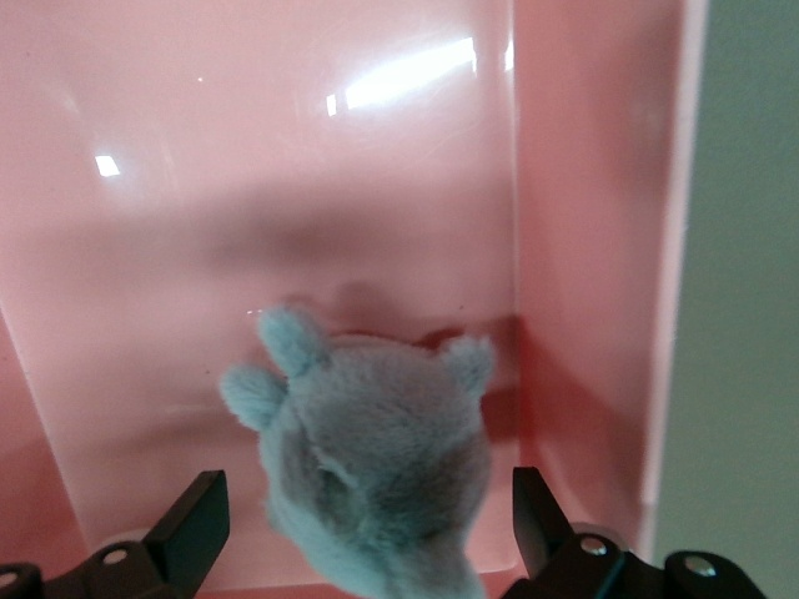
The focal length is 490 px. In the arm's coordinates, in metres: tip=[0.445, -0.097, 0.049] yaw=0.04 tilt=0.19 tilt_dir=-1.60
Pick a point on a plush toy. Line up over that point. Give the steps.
Plush toy: at (376, 458)
Spot straight below the gripper: (370, 477)
Offset right in the image ≈ 0.003 m
Offset up in the image ≈ 0.016 m
Image right, in the arm's axes = (cos(yaw), sin(yaw)) = (cos(0.04), sin(0.04)) = (0.999, 0.040)
Image up, in the arm's axes = (-sin(yaw), cos(yaw)) = (-0.040, 0.999)
Move = offset right * image right + offset up * image up = 0.003 * (0.999, 0.040) + 0.016 * (-0.040, 0.999) = (0.002, 0.016) m
Target = tip + move = (0.445, -0.097) + (0.002, 0.016) = (0.447, -0.081) m
Length of the move = sqrt(0.002^2 + 0.016^2) = 0.016 m
Lined up before the move (within 0.02 m)? 0.016 < 0.02, so yes
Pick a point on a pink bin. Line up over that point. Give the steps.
Pink bin: at (412, 169)
Spot straight below the gripper: (370, 477)
Offset right in the image ≈ 0.016 m
Offset up in the image ≈ 0.099 m
Image right, in the arm's axes = (cos(yaw), sin(yaw)) = (cos(0.04), sin(0.04)) = (0.999, 0.040)
Image up, in the arm's axes = (-sin(yaw), cos(yaw)) = (-0.040, 0.999)
Move = offset right * image right + offset up * image up = 0.016 * (0.999, 0.040) + 0.099 * (-0.040, 0.999) = (0.012, 0.100) m
Target = tip + move = (0.445, -0.097) + (0.012, 0.100) = (0.457, 0.003) m
Length of the move = sqrt(0.012^2 + 0.100^2) = 0.101 m
Lined up before the move (within 0.02 m)? 0.101 >= 0.02, so no
